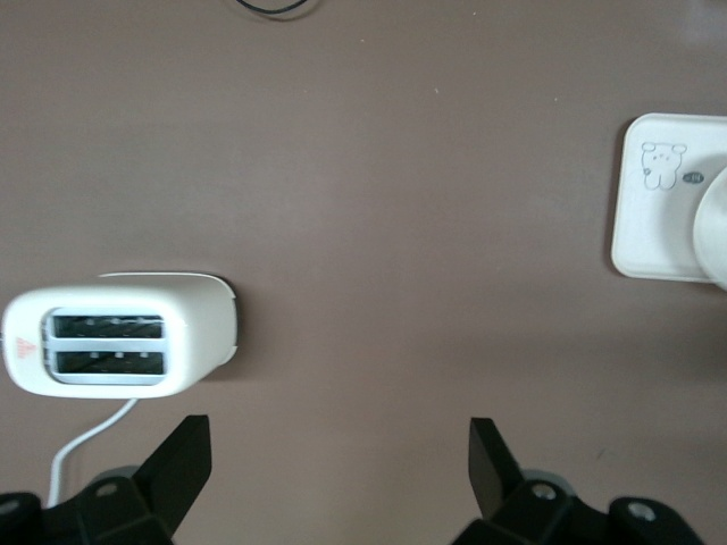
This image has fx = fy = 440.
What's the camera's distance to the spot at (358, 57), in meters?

0.604 m

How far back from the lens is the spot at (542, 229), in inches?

24.2 in

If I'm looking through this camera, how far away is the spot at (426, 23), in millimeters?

597 mm

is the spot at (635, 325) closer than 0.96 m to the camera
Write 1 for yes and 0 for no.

1

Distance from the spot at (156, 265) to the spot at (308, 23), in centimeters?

40.4 cm

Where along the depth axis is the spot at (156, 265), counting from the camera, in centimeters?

63.9 cm

